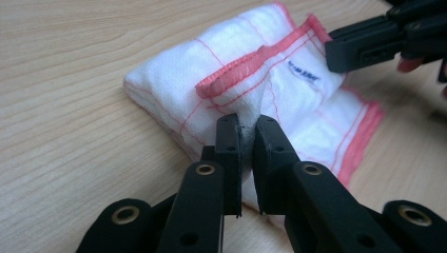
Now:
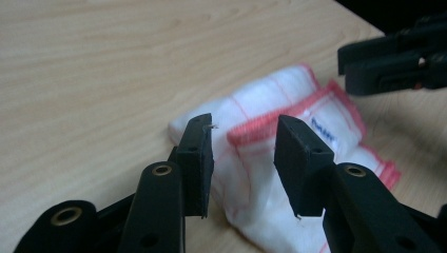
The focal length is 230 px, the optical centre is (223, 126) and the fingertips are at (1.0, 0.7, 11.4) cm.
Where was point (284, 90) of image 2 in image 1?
[258, 30]
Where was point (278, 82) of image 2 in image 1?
[251, 22]
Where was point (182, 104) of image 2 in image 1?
[134, 42]
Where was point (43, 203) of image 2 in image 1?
out of view
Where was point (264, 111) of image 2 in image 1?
[238, 52]
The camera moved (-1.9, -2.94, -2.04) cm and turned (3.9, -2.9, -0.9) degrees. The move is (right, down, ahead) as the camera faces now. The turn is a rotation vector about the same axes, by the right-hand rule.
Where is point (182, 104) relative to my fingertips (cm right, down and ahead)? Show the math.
Same point in image 1: (134, 42)
Lens distortion: small
With the camera's turn undone = (134, 42) rotated by (-3.9, 2.9, 0.9) degrees = (150, 59)
Parallax in y = 59 − 104 = -45 px
Pixels from centre = 59 − 126 = -67 px
Depth = (focal length × move down − pixels from centre × move ahead) ÷ parallax = (230 × (-2.94) − (-67) × (-2.04)) ÷ (-45) = (-676.2 − 136.68) ÷ (-45) = -812.88 ÷ (-45) = 18.1 cm
Right of the camera = (x − centre x) × depth ÷ focal length = (182 − 223) × 18.1 ÷ 230 = -3.2 cm
Down from the camera = (y − centre y) × depth ÷ focal length = (104 − 126) × 18.1 ÷ 230 = -1.7 cm
Offset = (right, down, depth) − fingertips = (-3.2, -1.7, 18.1) − (1.0, 0.7, 11.4) = (-4.2, -2.4, 6.7) cm
Between the fingers? no
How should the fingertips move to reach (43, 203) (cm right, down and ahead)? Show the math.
Same point in image 1: out of view, so can't triangulate
Depth by eye ≈ 12.2 cm
Right of the camera ≈ -9.7 cm
Down from the camera ≈ 4.2 cm
Offset = (right, down, depth) − fingertips = (-9.7, 4.2, 12.2) − (1.0, 0.7, 11.4) = (-10.7, 3.5, 0.8) cm
Between the fingers? no
